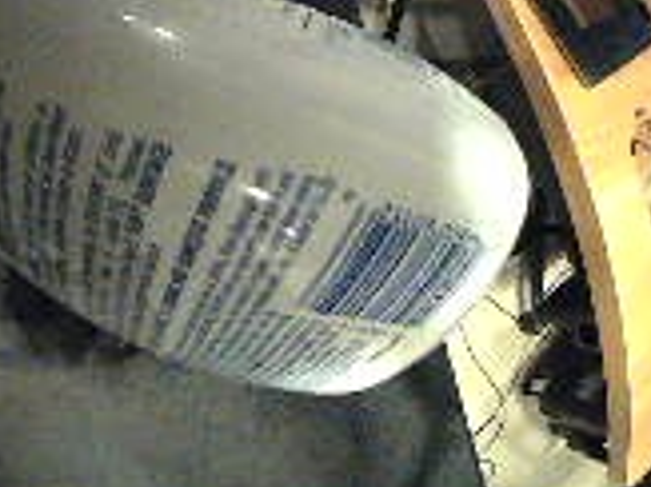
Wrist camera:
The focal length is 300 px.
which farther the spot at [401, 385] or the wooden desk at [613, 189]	wooden desk at [613, 189]
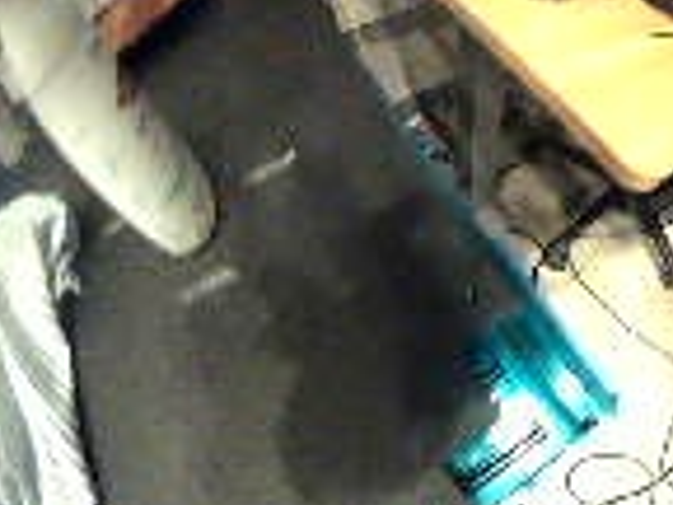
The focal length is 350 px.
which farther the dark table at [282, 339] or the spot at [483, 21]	spot at [483, 21]
